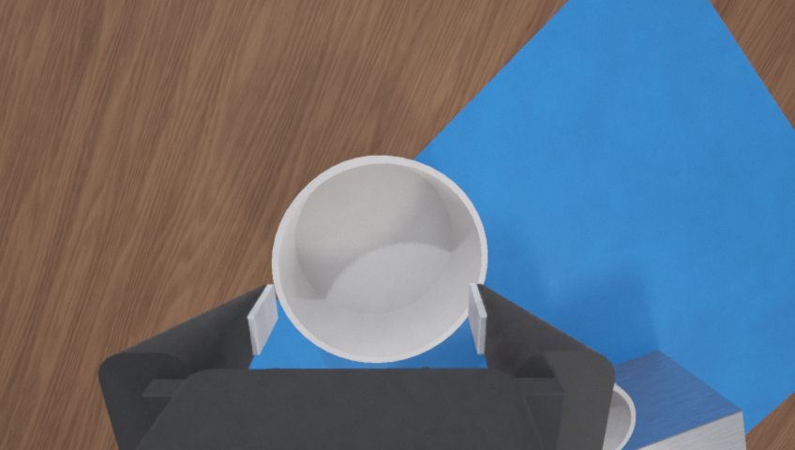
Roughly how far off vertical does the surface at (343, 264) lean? 90°.
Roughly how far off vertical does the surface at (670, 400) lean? 0°.
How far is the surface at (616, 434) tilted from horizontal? 88°.
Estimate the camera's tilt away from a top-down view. 16°.
